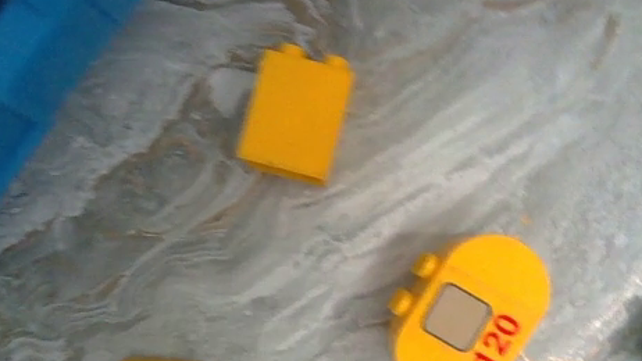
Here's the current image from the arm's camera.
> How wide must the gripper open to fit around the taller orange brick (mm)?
33
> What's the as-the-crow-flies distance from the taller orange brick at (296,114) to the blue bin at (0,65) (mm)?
91
